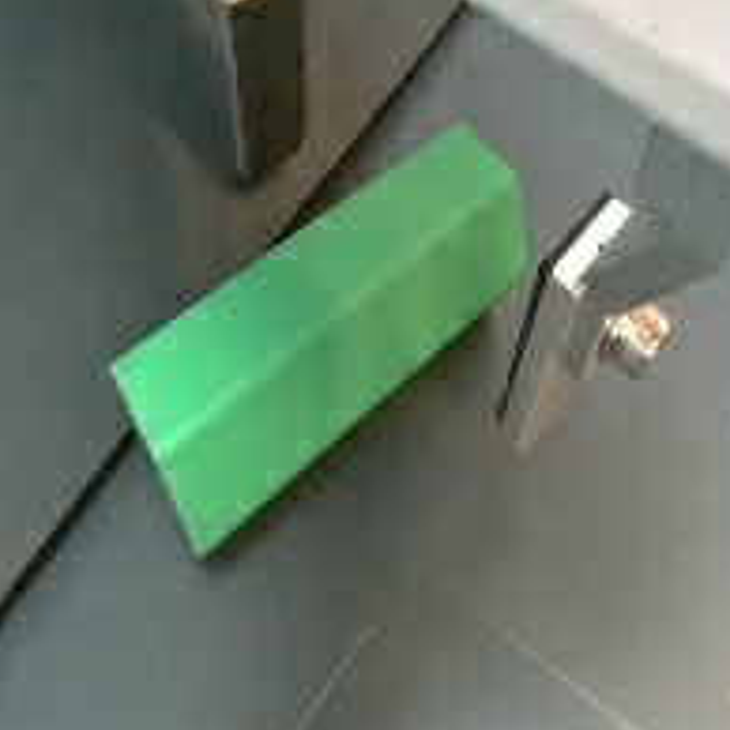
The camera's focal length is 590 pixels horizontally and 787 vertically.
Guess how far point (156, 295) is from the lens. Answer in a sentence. The camera sees point (156, 295) at a depth of 15.2 centimeters.
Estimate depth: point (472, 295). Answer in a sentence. Relative to the camera, point (472, 295) sits at a depth of 15.0 centimeters.
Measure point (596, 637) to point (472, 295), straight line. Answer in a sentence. In the real scene, point (596, 637) and point (472, 295) are separated by 6.7 centimeters, point to point.
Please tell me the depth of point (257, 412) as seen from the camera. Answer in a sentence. The camera's distance to point (257, 412) comes out to 12.2 centimeters.
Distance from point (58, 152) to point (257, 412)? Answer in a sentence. distance from point (257, 412) to point (58, 152) is roughly 6.9 centimeters
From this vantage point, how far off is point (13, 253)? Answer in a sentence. Point (13, 253) has a depth from the camera of 13.0 centimeters.
